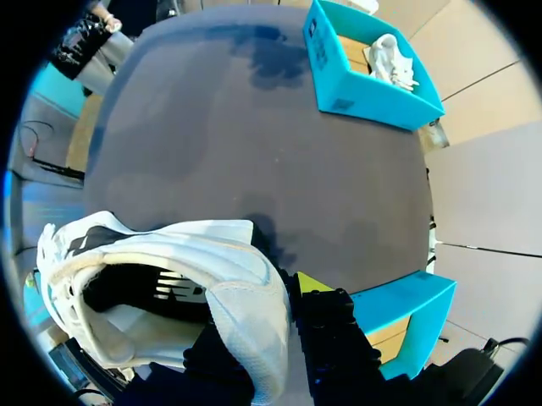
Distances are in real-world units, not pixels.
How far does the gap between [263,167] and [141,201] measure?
0.884ft

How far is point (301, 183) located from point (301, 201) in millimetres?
35

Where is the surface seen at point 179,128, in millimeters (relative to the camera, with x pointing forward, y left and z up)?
(299, 214, 164)

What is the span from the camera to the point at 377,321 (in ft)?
0.728

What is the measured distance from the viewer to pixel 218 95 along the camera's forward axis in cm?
31.2

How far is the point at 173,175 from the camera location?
297 mm

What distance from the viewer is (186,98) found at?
301mm

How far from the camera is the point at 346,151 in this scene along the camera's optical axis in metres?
0.350

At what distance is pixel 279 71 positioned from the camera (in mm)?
333

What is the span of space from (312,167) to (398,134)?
0.283 metres

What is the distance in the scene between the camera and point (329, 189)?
0.342 metres

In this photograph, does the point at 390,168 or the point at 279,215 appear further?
the point at 390,168

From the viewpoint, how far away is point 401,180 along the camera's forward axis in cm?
37.3

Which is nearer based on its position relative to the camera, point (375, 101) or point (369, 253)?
point (375, 101)

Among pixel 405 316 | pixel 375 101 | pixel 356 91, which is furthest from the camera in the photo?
pixel 375 101

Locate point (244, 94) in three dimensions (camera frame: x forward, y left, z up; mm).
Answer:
(320, 83, 244)

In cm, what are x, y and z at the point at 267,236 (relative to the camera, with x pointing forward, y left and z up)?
(32.3, 2.9, -5.2)

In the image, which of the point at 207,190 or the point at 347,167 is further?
the point at 347,167

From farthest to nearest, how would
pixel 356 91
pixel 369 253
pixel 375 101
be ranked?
pixel 369 253 → pixel 375 101 → pixel 356 91

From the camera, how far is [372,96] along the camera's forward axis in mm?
260

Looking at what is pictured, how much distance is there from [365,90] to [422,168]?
1.000ft

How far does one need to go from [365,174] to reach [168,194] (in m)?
0.408

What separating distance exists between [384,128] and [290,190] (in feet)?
0.980
